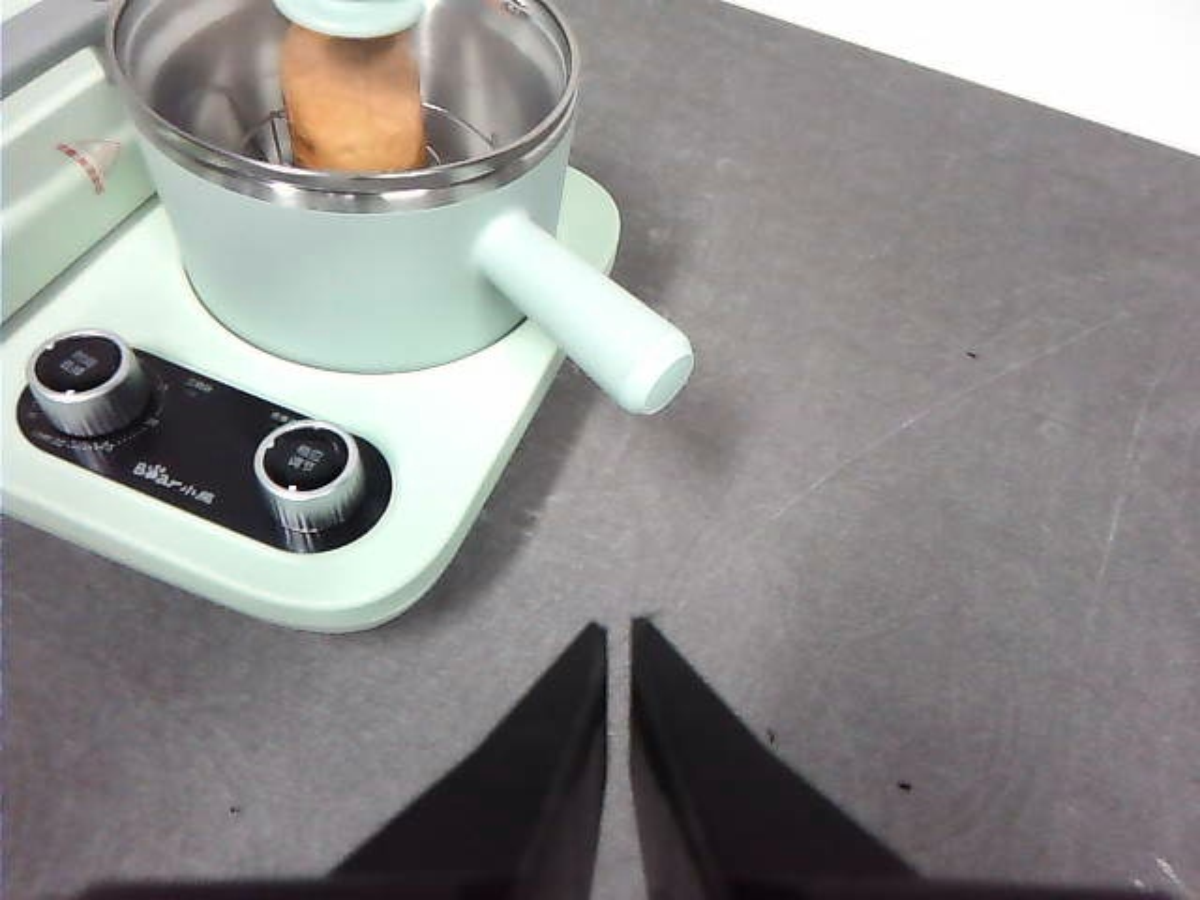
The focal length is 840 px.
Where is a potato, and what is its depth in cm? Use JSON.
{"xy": [351, 98], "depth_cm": 29.6}
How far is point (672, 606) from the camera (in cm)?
35.2
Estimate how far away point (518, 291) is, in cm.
29.3
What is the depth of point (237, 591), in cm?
27.5
